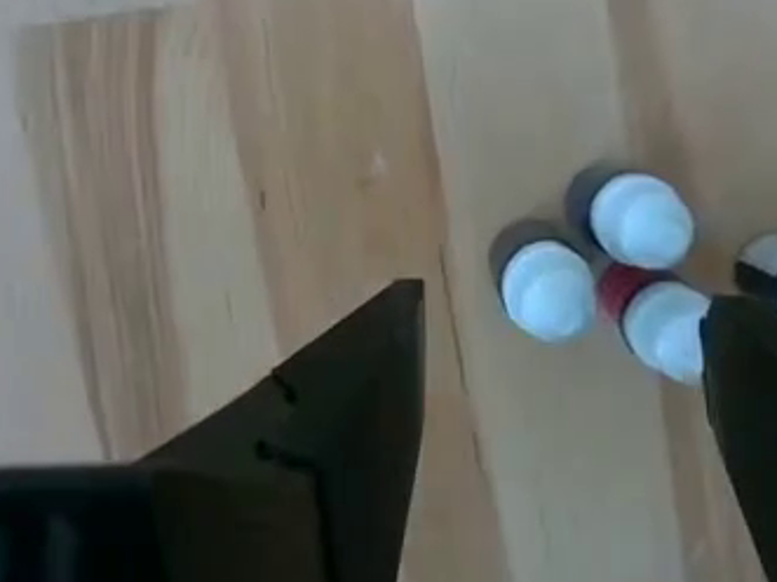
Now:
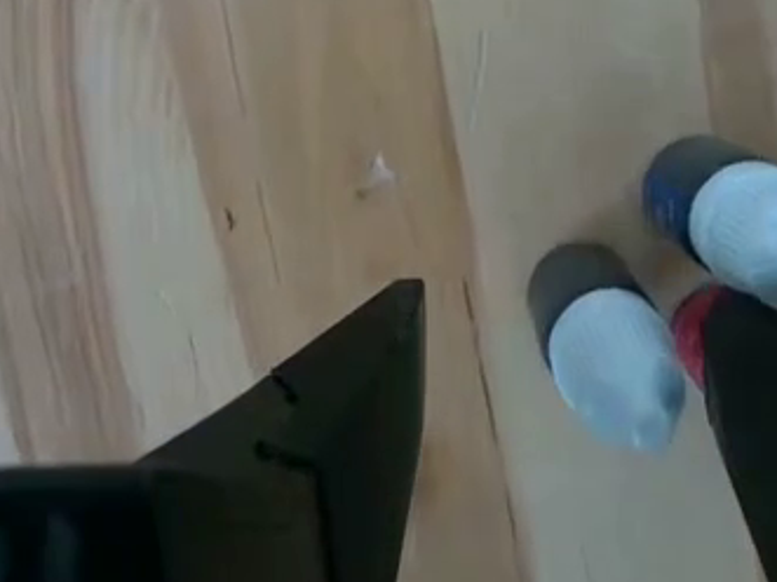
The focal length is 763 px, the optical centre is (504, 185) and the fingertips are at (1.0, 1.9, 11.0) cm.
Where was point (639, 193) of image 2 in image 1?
[565, 191]
